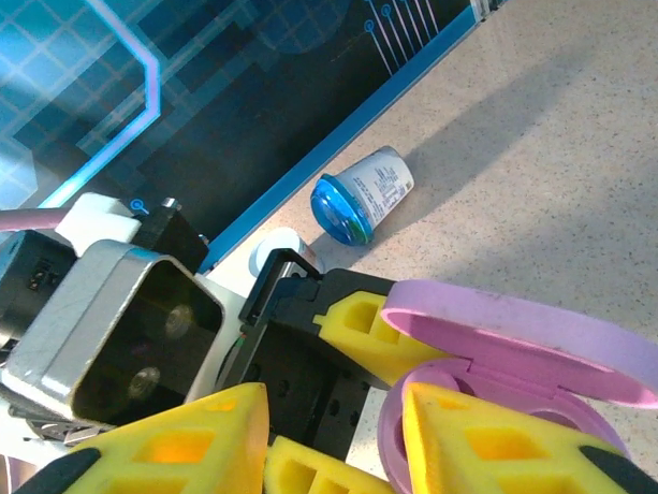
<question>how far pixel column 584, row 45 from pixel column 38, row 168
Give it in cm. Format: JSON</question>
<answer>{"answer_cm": 71.7}</answer>
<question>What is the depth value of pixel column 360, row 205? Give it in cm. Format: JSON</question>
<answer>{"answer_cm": 48.1}</answer>
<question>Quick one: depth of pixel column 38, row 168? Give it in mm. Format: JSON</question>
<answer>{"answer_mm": 531}</answer>
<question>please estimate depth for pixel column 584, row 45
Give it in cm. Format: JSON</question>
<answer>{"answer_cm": 53.4}</answer>
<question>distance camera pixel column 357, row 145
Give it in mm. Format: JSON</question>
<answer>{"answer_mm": 649}</answer>
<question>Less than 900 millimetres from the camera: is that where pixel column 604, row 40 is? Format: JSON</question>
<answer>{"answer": true}</answer>
